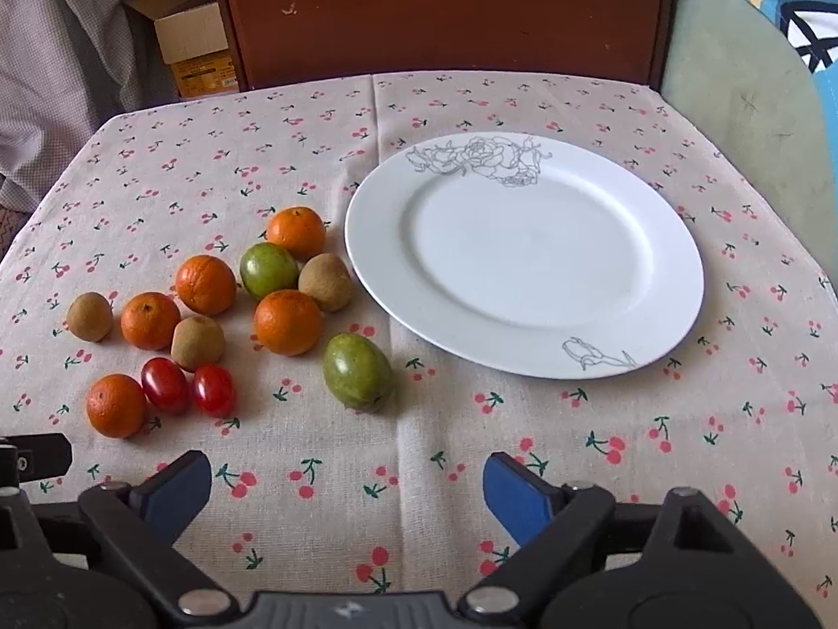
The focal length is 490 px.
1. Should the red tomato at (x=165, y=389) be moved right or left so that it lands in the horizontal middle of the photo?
Right.
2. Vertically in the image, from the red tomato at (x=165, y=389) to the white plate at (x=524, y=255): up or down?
Up.
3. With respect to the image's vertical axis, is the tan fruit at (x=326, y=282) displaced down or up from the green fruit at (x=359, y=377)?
Up.
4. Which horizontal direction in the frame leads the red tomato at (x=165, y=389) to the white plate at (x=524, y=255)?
Right.
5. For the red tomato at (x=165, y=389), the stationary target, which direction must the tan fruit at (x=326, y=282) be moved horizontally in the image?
Left.
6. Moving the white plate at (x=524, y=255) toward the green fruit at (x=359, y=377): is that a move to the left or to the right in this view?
Left.
